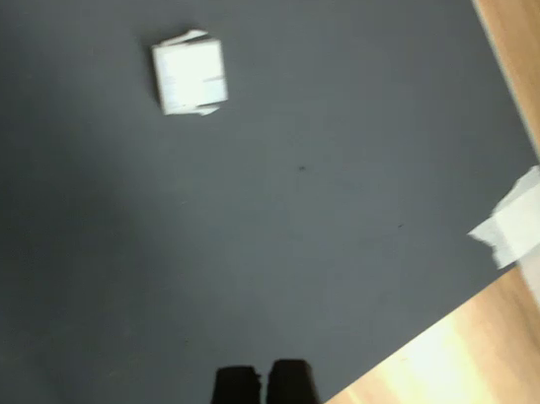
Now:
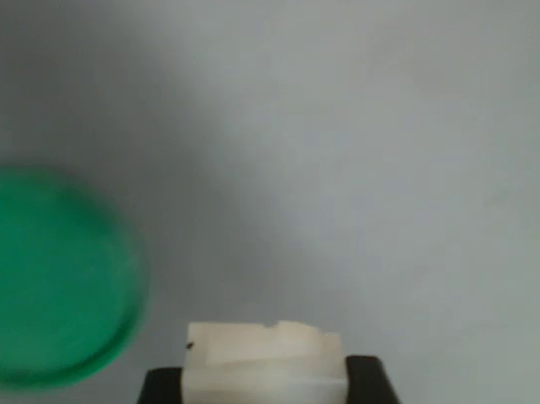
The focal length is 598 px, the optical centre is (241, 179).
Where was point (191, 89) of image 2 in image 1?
[13, 51]
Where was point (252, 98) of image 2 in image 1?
[73, 64]
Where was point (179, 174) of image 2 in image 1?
[1, 134]
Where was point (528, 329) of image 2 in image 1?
[328, 291]
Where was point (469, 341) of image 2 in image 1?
[277, 301]
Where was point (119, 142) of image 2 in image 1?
out of view
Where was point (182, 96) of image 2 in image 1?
[4, 57]
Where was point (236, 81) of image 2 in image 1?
[58, 47]
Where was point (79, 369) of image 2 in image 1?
out of view
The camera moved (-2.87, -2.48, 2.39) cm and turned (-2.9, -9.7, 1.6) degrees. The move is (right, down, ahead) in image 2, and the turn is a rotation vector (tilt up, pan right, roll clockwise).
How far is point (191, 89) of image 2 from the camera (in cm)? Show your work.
Same point in image 1: (13, 51)
Lens distortion: small
Without the rotation = (13, 51) rotated by (2.9, 9.7, -1.6) degrees = (117, 31)
Disparity in x = 117 - 191 = -74 px
Pixels from centre = 117 - 241 = -124 px
Depth = (focal length * move right - pixels from centre * move ahead) / disparity = (598 * (-2.87) - (-124) * 2.39) / (-74) = (-1716.26 - (-296.36)) / (-74) = -1419.9 / (-74) = 19.2 cm
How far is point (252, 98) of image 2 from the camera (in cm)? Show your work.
Same point in image 1: (73, 64)
Lens distortion: small
Without the rotation = (73, 64) rotated by (2.9, 9.7, -1.6) degrees = (174, 40)
Disparity in x = 174 - 252 = -78 px
Pixels from centre = 174 - 241 = -67 px
Depth = (focal length * move right - pixels from centre * move ahead) / disparity = (598 * (-2.87) - (-67) * 2.39) / (-78) = (-1716.26 - (-160.13)) / (-78) = -1556.13 / (-78) = 20.0 cm
